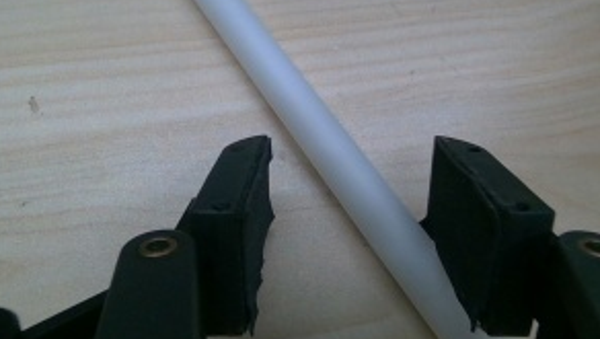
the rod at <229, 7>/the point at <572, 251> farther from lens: rod at <229, 7>
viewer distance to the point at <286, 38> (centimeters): 13.5
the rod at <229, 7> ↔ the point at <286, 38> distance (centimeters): 1.9
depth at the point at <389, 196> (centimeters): 9.3
